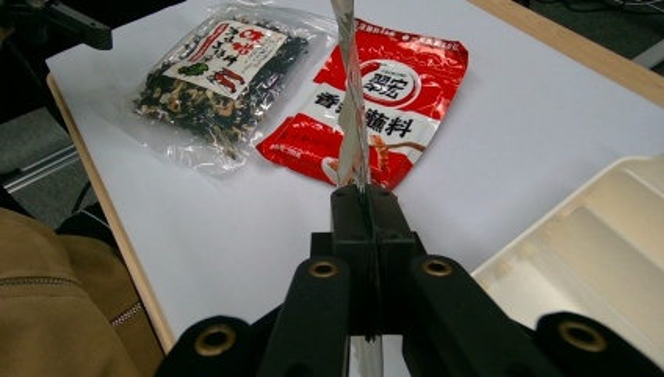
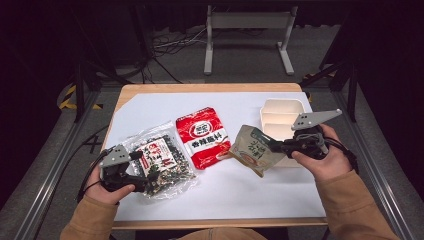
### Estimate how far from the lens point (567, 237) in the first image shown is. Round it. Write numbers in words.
ten inches

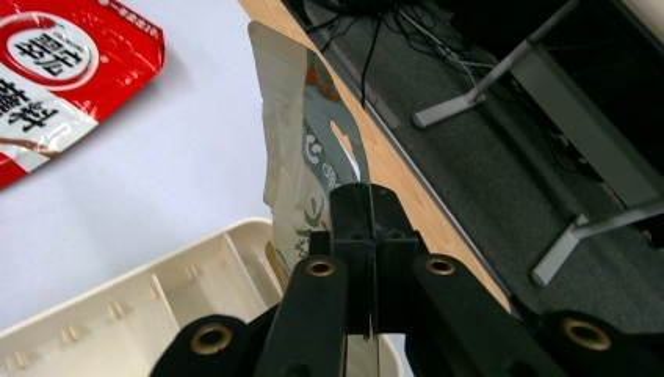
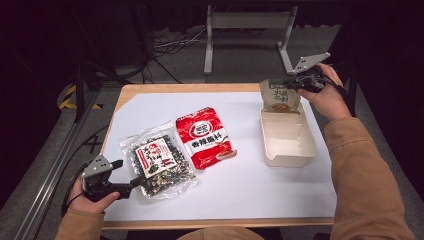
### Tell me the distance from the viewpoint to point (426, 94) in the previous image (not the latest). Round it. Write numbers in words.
sixty-one inches

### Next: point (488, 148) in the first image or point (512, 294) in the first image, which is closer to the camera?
point (512, 294) in the first image

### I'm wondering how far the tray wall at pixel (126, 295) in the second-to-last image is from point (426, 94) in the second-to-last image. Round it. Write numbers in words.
sixty-one inches

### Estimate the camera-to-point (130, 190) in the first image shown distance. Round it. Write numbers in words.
thirteen inches

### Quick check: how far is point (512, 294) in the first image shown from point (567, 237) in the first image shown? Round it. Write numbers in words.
two inches

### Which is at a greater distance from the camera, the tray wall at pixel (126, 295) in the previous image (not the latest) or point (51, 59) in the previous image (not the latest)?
point (51, 59) in the previous image (not the latest)

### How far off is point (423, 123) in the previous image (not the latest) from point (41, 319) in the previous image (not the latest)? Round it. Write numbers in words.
fifty-five inches

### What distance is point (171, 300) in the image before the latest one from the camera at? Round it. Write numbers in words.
ten inches

